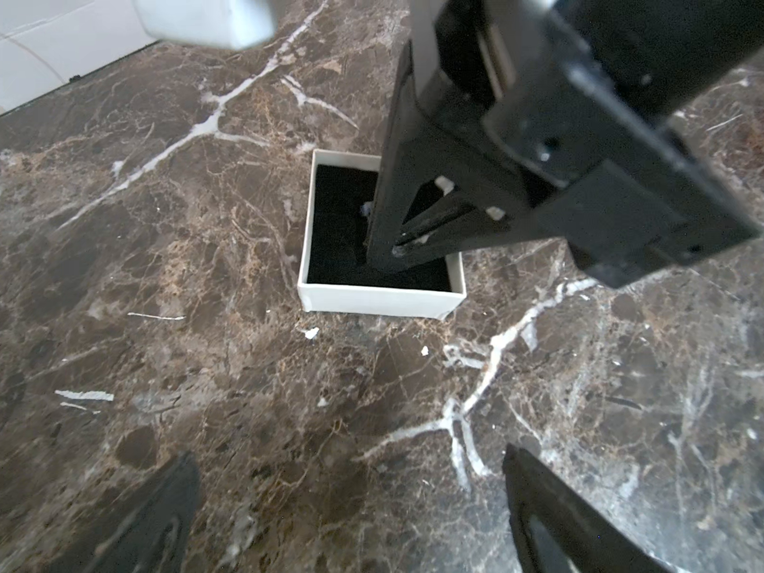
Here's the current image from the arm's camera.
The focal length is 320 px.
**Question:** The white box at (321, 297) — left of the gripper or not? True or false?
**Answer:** true

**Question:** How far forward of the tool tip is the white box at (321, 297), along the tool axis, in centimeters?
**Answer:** 6.8 cm more.

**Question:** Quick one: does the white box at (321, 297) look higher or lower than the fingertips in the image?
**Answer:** The white box at (321, 297) is higher in the image.

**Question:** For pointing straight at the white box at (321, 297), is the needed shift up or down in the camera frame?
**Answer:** Up.

